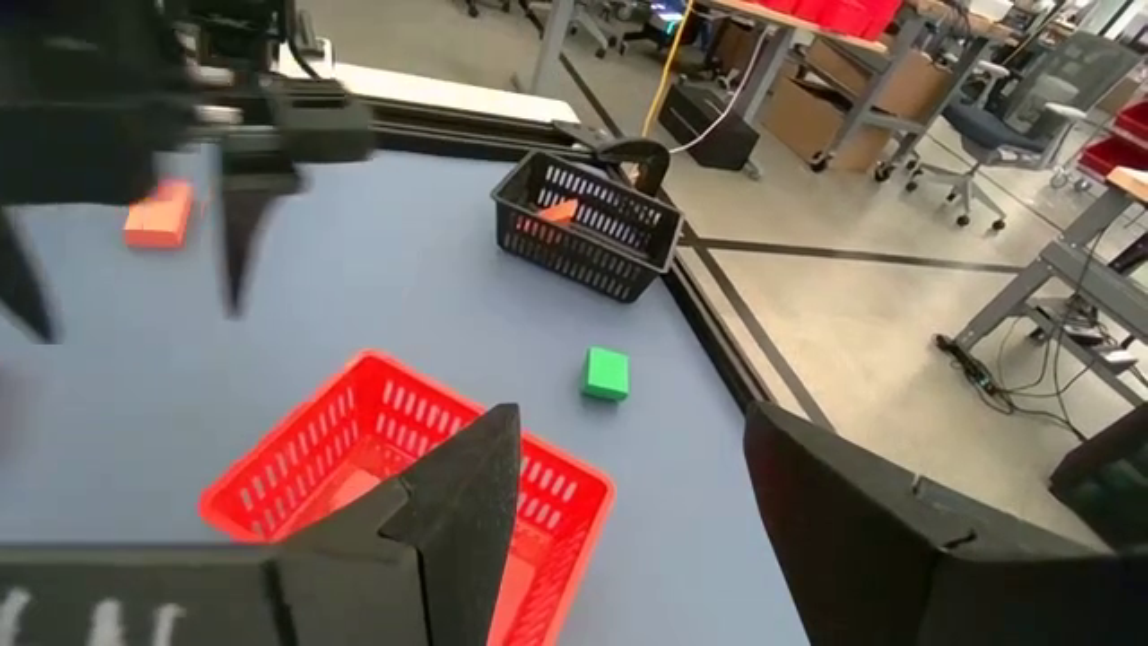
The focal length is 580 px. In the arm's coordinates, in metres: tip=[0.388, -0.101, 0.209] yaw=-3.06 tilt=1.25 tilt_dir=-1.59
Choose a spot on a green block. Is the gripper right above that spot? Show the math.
Green block: at (607, 374)
Spot straight below the gripper: below the image
Error right in the image ≈ 0.067 m
Error up in the image ≈ 0.212 m
Image right, in the arm's axes = (cos(yaw), sin(yaw)) = (cos(-3.06), sin(-3.06)) = (-0.997, -0.082)
Image up, in the arm's axes = (-sin(yaw), cos(yaw)) = (0.082, -0.997)
Move = error right × image right + error up × image up = 0.067 × (-0.997, -0.082) + 0.212 × (0.082, -0.997) = (-0.049, -0.217) m
New position = tip + move = (0.388, -0.101) + (-0.049, -0.217) = (0.339, -0.318) m
Length of the move = √((-0.049)² + (-0.217)²) = 0.222 m
Lined up (within 0.02 m)? 0.222 ≥ 0.02, so no
